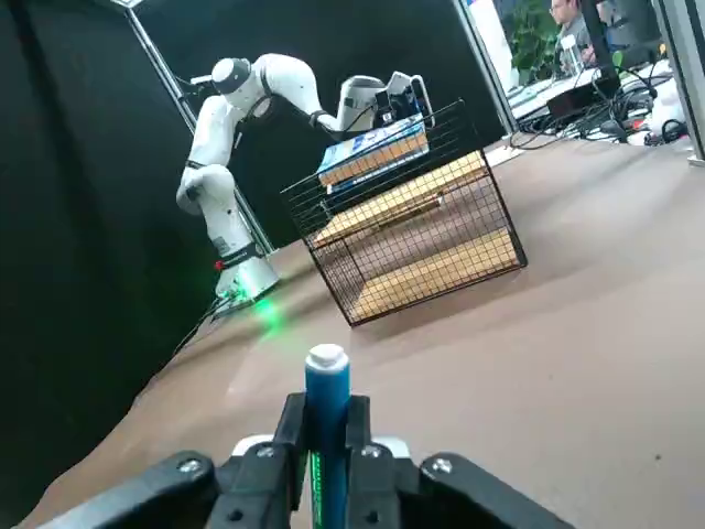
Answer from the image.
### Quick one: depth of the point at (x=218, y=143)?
Around 123.0cm.

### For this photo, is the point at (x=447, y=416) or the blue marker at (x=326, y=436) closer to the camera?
The blue marker at (x=326, y=436).

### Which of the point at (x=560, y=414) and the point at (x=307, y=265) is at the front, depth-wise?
The point at (x=560, y=414).

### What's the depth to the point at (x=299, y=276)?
Around 128.5cm.

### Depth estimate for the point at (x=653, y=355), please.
Around 35.4cm.

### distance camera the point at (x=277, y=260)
Around 173.5cm.

